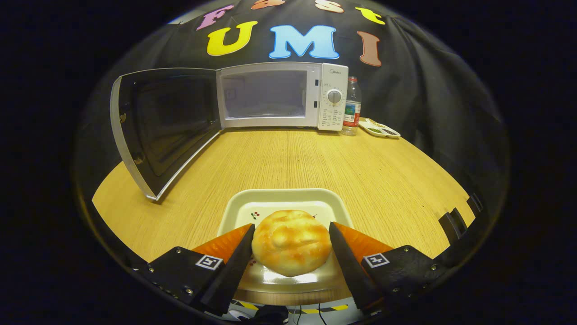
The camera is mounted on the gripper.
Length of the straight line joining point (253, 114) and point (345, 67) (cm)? 32 cm
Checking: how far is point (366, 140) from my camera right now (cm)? 41 cm
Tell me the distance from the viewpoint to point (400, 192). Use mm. 209 mm
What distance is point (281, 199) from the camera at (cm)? 20 cm
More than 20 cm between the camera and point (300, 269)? No
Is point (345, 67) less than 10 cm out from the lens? No
